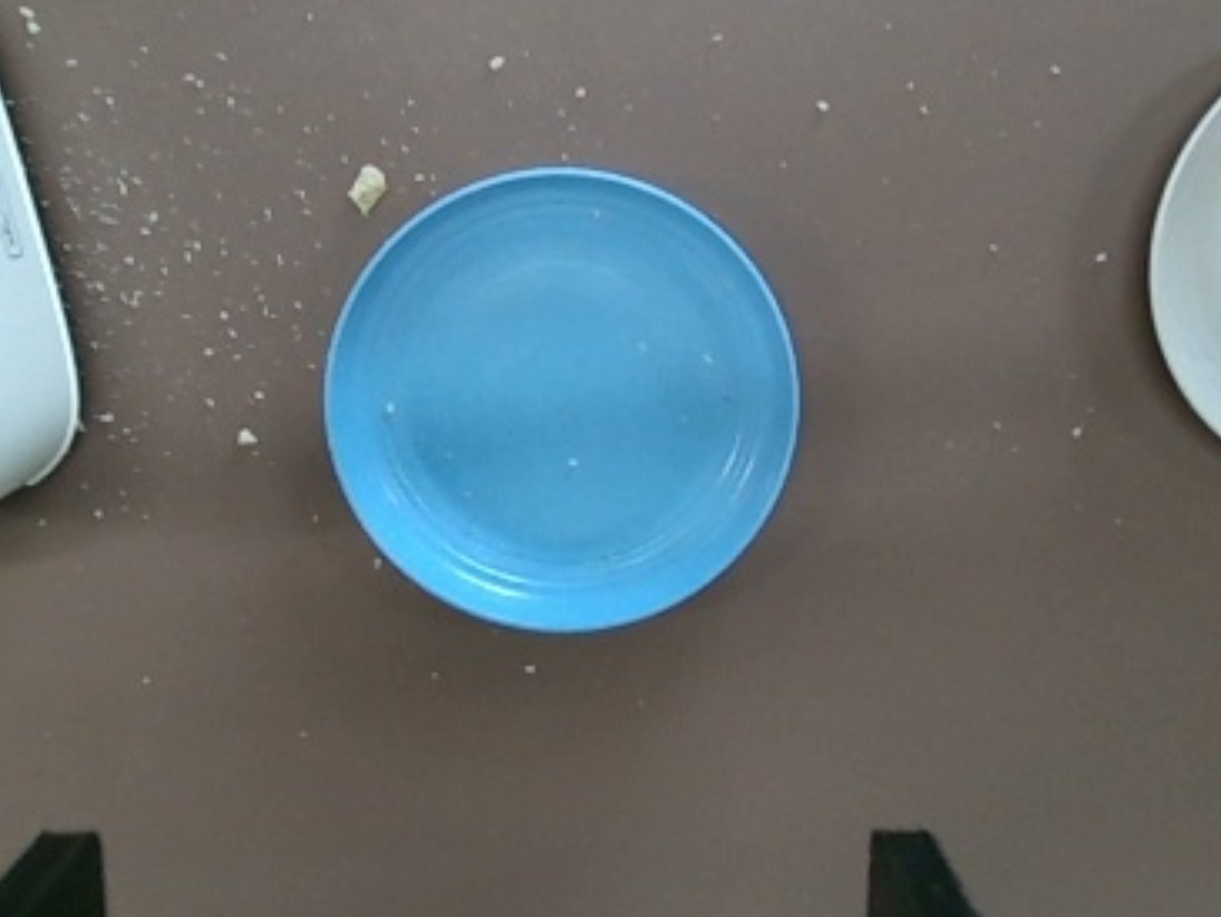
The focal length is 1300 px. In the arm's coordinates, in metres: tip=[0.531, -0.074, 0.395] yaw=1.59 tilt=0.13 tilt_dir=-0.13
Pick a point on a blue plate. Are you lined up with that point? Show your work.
Blue plate: at (556, 373)
Going straight down, the gripper lands at: (567, 317)
Offset right in the picture ~ -0.004 m
Offset up in the picture ~ -0.025 m
Picture right, in the arm's axes = (cos(yaw), sin(yaw)) = (cos(1.59), sin(1.59)) = (-0.019, 1.000)
Picture up, in the arm's axes = (-sin(yaw), cos(yaw)) = (-1.000, -0.019)
Move = offset right * picture right + offset up * picture up = -0.004 * (-0.019, 1.000) + (-0.025) * (-1.000, -0.019) = (0.025, -0.004) m
Target = tip + move = (0.531, -0.074) + (0.025, -0.004) = (0.556, -0.078) m
Distance to move = sqrt(0.025**2 + (-0.004)**2) = 0.025 m
Lined up (within 0.02 m)? 0.025 >= 0.02, so no
